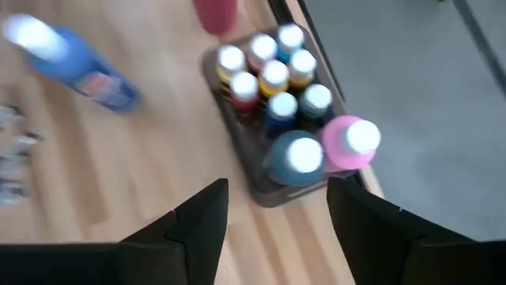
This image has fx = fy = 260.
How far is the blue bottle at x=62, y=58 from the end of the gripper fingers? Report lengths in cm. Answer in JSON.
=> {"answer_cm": 24.1}
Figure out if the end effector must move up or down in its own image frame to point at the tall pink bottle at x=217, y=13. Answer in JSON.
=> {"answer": "up"}
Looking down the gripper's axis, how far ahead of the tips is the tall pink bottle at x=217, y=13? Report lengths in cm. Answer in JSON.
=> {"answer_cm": 28.4}
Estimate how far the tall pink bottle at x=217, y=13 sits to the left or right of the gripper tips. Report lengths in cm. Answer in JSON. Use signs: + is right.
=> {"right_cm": -6.7}
